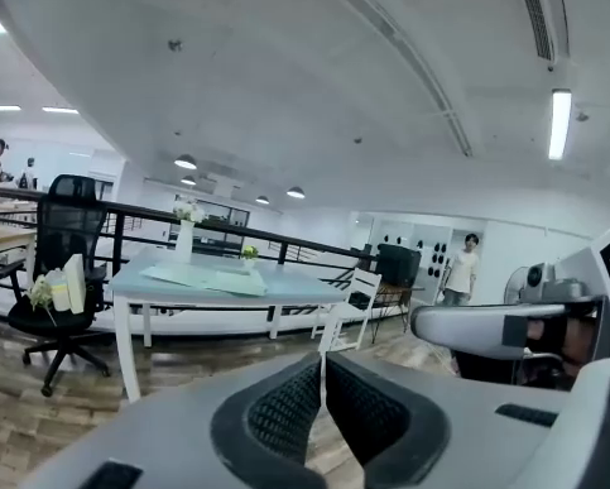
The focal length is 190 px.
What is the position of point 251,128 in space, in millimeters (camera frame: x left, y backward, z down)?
(1275, -4146, -2746)

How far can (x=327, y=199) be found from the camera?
5541 millimetres

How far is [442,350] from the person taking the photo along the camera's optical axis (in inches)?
79.63

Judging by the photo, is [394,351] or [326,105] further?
[326,105]

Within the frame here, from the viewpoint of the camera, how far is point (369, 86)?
2.44m

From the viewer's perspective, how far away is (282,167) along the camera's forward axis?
19.128 ft

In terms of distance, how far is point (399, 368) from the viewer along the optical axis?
0.243 ft

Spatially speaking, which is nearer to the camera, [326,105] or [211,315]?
[211,315]

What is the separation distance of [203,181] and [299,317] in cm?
645.2

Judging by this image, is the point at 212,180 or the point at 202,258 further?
the point at 212,180

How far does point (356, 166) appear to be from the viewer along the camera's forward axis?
492.9 centimetres

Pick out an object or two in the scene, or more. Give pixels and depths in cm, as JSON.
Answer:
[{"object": "folder", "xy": [206, 276], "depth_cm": 87.4}]

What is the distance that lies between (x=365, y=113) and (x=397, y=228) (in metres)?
3.90

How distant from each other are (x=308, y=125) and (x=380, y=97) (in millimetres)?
1671

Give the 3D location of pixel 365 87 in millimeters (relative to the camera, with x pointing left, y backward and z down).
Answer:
(-899, -2493, -2501)

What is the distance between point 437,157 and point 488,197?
137.8 cm

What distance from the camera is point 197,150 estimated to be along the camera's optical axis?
4.99m

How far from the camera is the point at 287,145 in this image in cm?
472.7
